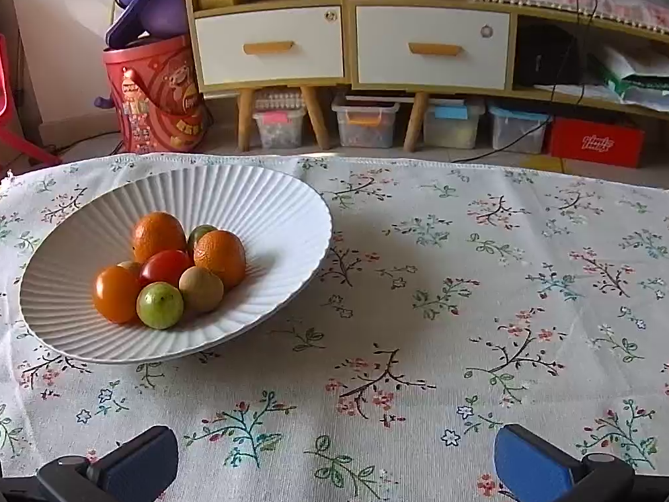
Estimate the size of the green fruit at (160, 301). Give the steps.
Physical size ≈ 2.6 cm
Edge pixels: (160, 282), (160, 329)
Size in pixels = 329 − 282 = 47 px
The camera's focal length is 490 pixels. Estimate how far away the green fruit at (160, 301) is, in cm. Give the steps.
Distance = focal length × physical size / size in pixels = 490 × 2.6 / 47 = 27.1 cm
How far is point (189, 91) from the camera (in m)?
1.199
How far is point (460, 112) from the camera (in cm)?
114.9
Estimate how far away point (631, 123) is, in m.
1.102
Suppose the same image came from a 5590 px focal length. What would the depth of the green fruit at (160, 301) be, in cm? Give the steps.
Distance = focal length × physical size / size in pixels = 5590 × 2.6 / 47 = 309.2 cm
